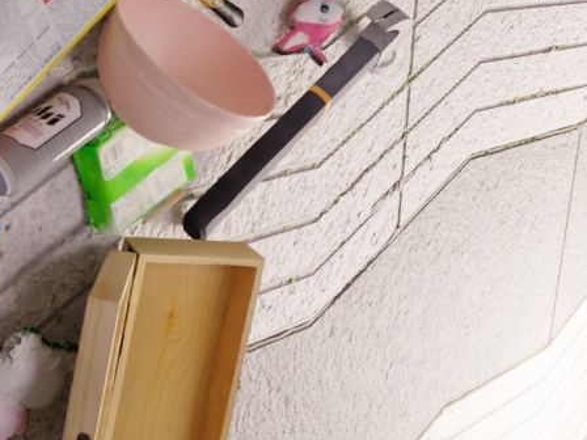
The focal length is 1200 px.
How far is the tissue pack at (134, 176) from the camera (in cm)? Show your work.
Edge pixels: (89, 226), (192, 155)
Physical size parallel to the image plane ≈ 10.5 cm
Size in pixels = √((192 − 89)² + (226 − 155)²) = 125 px
Distance = focal length × physical size / size in pixels = 1200 × 10.5 / 125 = 100.8 cm
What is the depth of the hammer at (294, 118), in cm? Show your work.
Edge pixels: (401, 10), (194, 239)
Physical size parallel to the image plane ≈ 29.5 cm
Size in pixels = √((401 − 194)² + (239 − 10)²) = 309 px
Distance = focal length × physical size / size in pixels = 1200 × 29.5 / 309 = 114.6 cm
